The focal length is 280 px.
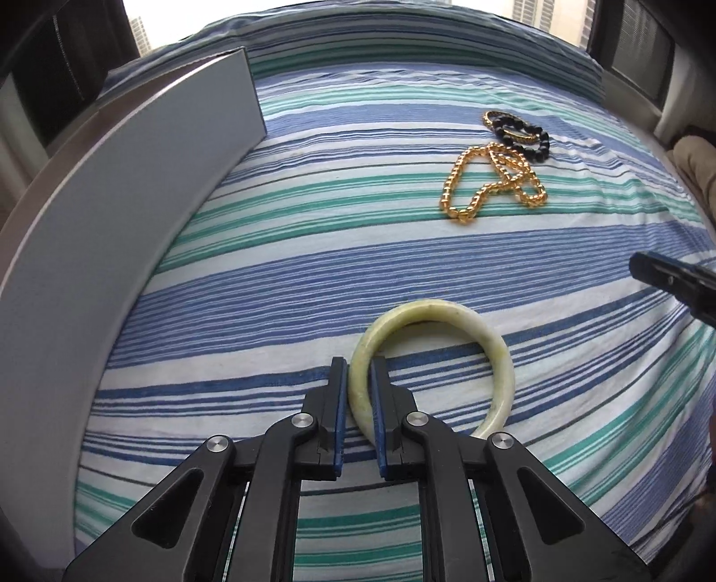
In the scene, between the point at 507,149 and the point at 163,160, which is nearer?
the point at 163,160

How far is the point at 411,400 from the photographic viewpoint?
0.296 ft

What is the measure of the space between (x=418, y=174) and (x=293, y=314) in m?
0.14

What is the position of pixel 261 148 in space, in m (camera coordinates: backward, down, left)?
(-0.221, -0.137, 0.087)

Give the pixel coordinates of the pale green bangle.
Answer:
(497,354)

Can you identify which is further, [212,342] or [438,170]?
[438,170]

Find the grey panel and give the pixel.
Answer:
(112,251)

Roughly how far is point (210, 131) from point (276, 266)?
0.13 m

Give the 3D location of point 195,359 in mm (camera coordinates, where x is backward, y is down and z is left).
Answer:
(-131, 35, 88)

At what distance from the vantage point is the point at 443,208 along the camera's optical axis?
170 mm

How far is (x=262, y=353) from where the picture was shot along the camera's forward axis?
13.2cm

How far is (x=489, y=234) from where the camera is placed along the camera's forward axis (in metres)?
0.16

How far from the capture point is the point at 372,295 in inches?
5.71

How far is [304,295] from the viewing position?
0.482ft

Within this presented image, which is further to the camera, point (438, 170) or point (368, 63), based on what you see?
point (368, 63)

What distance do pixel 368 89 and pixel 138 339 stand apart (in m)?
0.36

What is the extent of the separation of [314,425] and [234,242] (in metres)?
0.14

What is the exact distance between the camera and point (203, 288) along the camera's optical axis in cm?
15.2

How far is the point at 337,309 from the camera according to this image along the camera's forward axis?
14.2 centimetres
